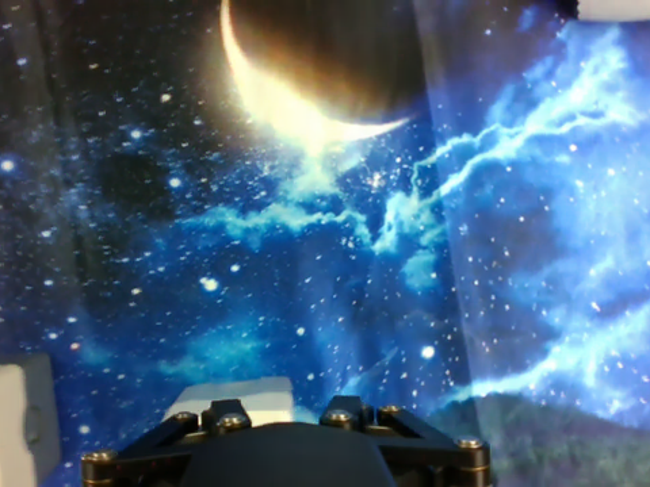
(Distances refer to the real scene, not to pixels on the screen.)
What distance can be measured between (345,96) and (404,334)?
15.5cm

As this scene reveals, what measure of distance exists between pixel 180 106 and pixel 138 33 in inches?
2.04

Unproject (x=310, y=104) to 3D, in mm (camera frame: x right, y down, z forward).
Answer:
(-9, -87, 386)

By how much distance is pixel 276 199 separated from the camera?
1.267ft

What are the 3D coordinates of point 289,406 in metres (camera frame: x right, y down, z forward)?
(-0.020, 0.089, 0.333)

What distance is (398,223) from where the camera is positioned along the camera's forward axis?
0.391 m

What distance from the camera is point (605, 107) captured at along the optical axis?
39.8cm

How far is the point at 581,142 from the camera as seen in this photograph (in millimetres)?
397

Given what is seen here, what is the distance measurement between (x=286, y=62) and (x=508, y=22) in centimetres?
14.1

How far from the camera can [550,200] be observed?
1.301ft

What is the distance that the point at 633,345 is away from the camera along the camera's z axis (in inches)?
15.77

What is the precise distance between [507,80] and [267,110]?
151 mm

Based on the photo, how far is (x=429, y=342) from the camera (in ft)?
1.291

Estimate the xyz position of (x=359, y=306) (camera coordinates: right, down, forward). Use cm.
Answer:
(2.2, 4.0, 39.0)

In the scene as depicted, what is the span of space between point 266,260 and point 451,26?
187 mm

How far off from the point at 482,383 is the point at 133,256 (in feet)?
0.776

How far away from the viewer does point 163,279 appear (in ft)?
1.257

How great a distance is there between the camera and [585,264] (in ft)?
1.307
